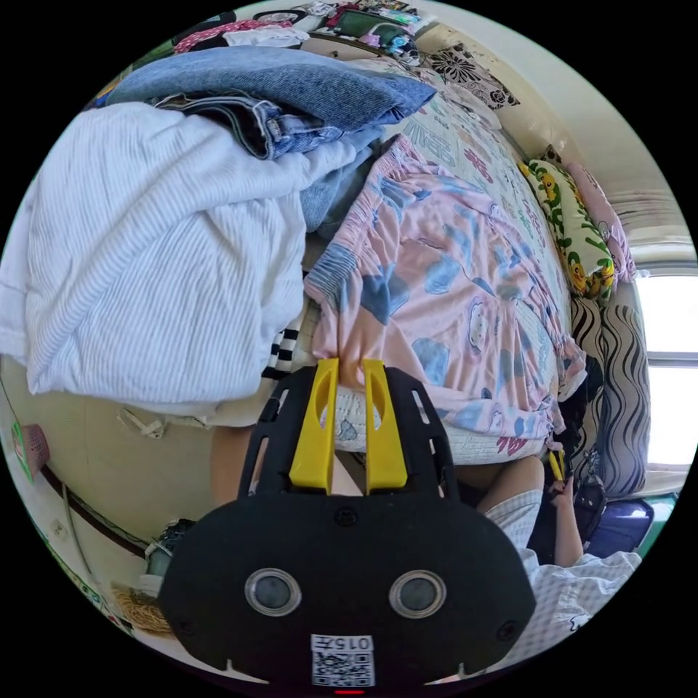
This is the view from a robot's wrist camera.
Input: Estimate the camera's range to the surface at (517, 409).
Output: Somewhere near 27.3 cm.
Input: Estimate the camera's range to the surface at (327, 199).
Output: Somewhere near 11.7 cm.
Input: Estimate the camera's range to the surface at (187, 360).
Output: Somewhere near 6.1 cm.
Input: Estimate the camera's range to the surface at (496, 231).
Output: Somewhere near 26.0 cm.
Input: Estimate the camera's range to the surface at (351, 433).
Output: Somewhere near 17.6 cm.
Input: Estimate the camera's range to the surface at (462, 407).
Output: Somewhere near 20.8 cm.
